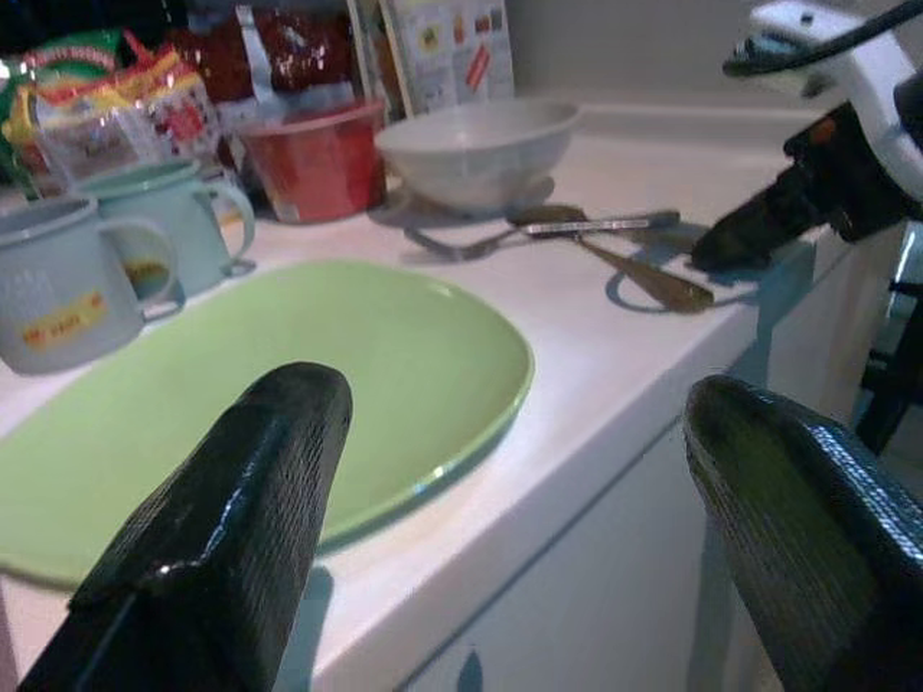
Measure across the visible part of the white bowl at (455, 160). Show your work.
Actual span ≈ 12.5 cm
Opposite edges: (393, 168), (566, 148)
Span in pixels = √((566 − 393)² + (168 − 148)²) = 174 px
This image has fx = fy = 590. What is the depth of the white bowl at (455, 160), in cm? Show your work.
Distance from the camera = focal length × actual span / span in pixels = 590 × 12.5 / 174 = 42.4 cm
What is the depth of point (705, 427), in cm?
9.3
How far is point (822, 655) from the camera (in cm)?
6.6
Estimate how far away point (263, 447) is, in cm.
6.9
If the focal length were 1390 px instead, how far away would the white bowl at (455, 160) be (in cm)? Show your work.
Distance from the camera = focal length × actual span / span in pixels = 1390 × 12.5 / 174 = 99.9 cm
